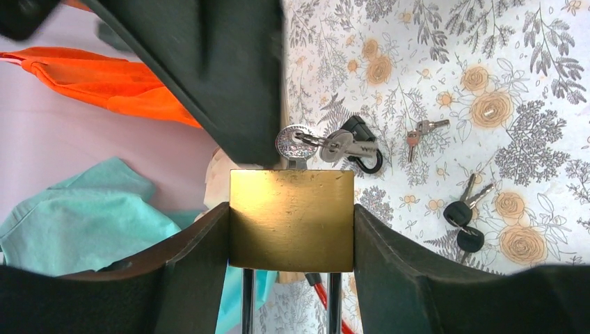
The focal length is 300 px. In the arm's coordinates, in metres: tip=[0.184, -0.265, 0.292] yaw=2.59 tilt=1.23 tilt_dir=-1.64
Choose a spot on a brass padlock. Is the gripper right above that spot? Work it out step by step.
Brass padlock: at (291, 205)
Where the gripper would land: (292, 207)
Gap right in the picture ≈ 0.016 m
Gap up in the picture ≈ 0.001 m
Picture right, in the arm's axes = (cos(yaw), sin(yaw)) = (cos(2.59), sin(2.59)) = (-0.852, 0.524)
Picture up, in the arm's axes = (-sin(yaw), cos(yaw)) = (-0.524, -0.852)
Move = gap right * picture right + gap up * picture up = 0.016 * (-0.852, 0.524) + 0.001 * (-0.524, -0.852) = (-0.014, 0.008) m
New position = tip + move = (0.184, -0.265) + (-0.014, 0.008) = (0.170, -0.257) m
Distance to move = sqrt((-0.014)^2 + 0.008^2) = 0.016 m
Lined up (within 0.02 m)? 0.016 < 0.02, so yes
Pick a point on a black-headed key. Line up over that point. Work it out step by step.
Black-headed key: at (469, 236)
Where the gripper would land: (292, 207)
Gap right in the picture ≈ -0.030 m (measured in the arm's xy plane; from this camera angle, the point appears right of the landing spot)
Gap up in the picture ≈ -0.035 m
Picture right, in the arm's axes = (cos(yaw), sin(yaw)) = (cos(2.59), sin(2.59)) = (-0.852, 0.524)
Picture up, in the arm's axes = (-sin(yaw), cos(yaw)) = (-0.524, -0.852)
Move = gap right * picture right + gap up * picture up = -0.030 * (-0.852, 0.524) + (-0.035) * (-0.524, -0.852) = (0.044, 0.014) m
New position = tip + move = (0.184, -0.265) + (0.044, 0.014) = (0.228, -0.251) m
Distance to move = sqrt(0.044^2 + 0.014^2) = 0.046 m
Lined up to begin with (within 0.02 m)? 0.046 >= 0.02, so no
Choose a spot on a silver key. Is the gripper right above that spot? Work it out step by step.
Silver key: at (424, 125)
Where the gripper would land: (292, 207)
Gap right in the picture ≈ -0.076 m (measured in the arm's xy plane; from this camera angle, the point appears right of the landing spot)
Gap up in the picture ≈ 0.102 m
Picture right, in the arm's axes = (cos(yaw), sin(yaw)) = (cos(2.59), sin(2.59)) = (-0.852, 0.524)
Picture up, in the arm's axes = (-sin(yaw), cos(yaw)) = (-0.524, -0.852)
Move = gap right * picture right + gap up * picture up = -0.076 * (-0.852, 0.524) + 0.102 * (-0.524, -0.852) = (0.011, -0.127) m
New position = tip + move = (0.184, -0.265) + (0.011, -0.127) = (0.195, -0.392) m
Distance to move = sqrt(0.011^2 + (-0.127)^2) = 0.127 m
Lined up (within 0.02 m)? 0.127 >= 0.02, so no
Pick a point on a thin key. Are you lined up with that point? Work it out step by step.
Thin key: at (412, 138)
Where the gripper would land: (292, 207)
Gap right in the picture ≈ -0.094 m (measured in the arm's xy plane; from this camera angle, the point appears right of the landing spot)
Gap up in the picture ≈ 0.089 m
Picture right, in the arm's axes = (cos(yaw), sin(yaw)) = (cos(2.59), sin(2.59)) = (-0.852, 0.524)
Picture up, in the arm's axes = (-sin(yaw), cos(yaw)) = (-0.524, -0.852)
Move = gap right * picture right + gap up * picture up = -0.094 * (-0.852, 0.524) + 0.089 * (-0.524, -0.852) = (0.033, -0.125) m
New position = tip + move = (0.184, -0.265) + (0.033, -0.125) = (0.217, -0.390) m
Distance to move = sqrt(0.033^2 + (-0.125)^2) = 0.129 m
Lined up (within 0.02 m)? 0.129 >= 0.02, so no
